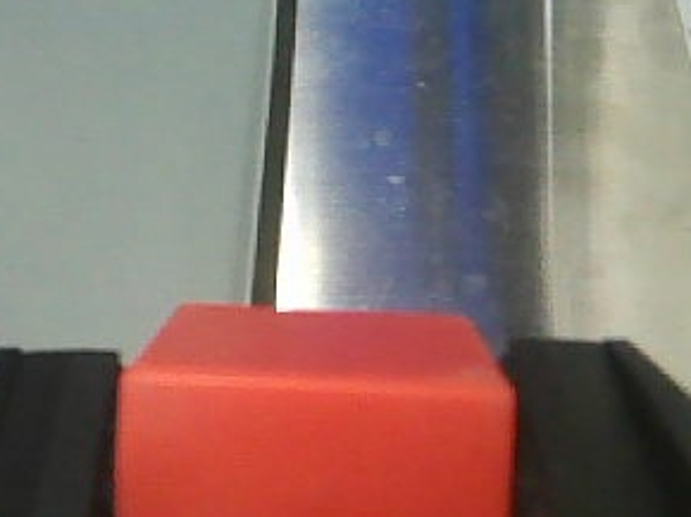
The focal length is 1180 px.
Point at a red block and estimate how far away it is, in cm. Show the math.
Position in the image: (313, 468)
Edge pixels: (117, 511), (508, 511)
Size in the image = 508 - 117 = 391 px
Real size ≈ 3.2 cm
Depth = focal length * real size / size in the image = 1180 * 3.2 / 391 = 9.7 cm
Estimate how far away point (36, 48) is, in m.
0.408
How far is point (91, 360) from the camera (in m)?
0.104
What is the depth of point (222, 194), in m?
0.356
